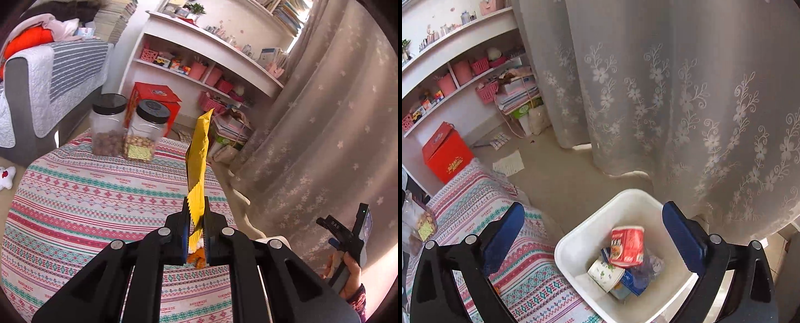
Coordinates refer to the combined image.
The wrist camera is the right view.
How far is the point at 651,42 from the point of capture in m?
0.29

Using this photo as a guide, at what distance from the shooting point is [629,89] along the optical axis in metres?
0.40

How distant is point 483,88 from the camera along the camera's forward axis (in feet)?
2.51

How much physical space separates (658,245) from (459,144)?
964 mm

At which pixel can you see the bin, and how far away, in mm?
(566,248), 283 mm

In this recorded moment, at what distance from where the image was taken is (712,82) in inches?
7.70

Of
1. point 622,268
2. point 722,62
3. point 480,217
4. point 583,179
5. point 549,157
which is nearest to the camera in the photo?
point 722,62

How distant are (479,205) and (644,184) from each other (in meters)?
0.56

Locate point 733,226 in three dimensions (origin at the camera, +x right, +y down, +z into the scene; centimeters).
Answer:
(32.7, 16.1, 30.3)

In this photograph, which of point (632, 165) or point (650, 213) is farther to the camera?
point (632, 165)

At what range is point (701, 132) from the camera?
259mm

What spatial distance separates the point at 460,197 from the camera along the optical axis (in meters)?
0.36

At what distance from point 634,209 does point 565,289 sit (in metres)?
0.22

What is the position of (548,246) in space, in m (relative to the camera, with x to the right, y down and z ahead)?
(-0.118, 0.199, 0.345)

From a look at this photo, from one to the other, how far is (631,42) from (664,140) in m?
0.26

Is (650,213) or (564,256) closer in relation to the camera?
(564,256)

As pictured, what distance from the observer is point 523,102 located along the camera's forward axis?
0.77m

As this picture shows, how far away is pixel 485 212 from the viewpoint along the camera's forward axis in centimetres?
32.9
